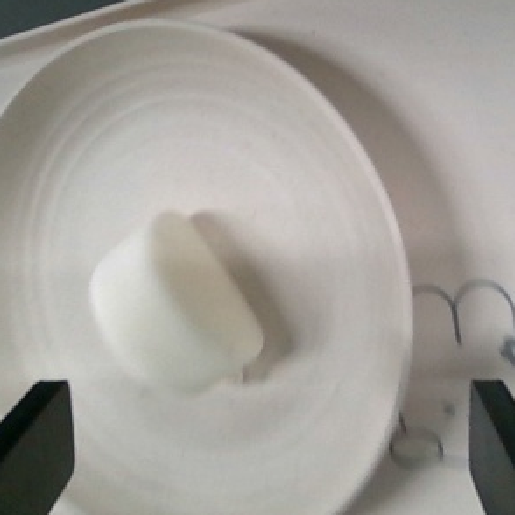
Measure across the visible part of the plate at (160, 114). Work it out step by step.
Actual size ≈ 20.4 cm
Opposite edges: (29, 79), (349, 501)
Size in pixels = √((349 - 29)² + (501 - 79)²) = 530 px
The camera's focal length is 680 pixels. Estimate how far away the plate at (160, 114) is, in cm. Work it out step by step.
Distance from the camera = focal length × actual size / size in pixels = 680 × 20.4 / 530 = 26.2 cm
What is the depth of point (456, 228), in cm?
22.7
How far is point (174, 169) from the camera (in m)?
0.27
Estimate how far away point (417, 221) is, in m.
0.23
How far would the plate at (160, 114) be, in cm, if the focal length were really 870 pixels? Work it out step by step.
Distance from the camera = focal length × actual size / size in pixels = 870 × 20.4 / 530 = 33.5 cm
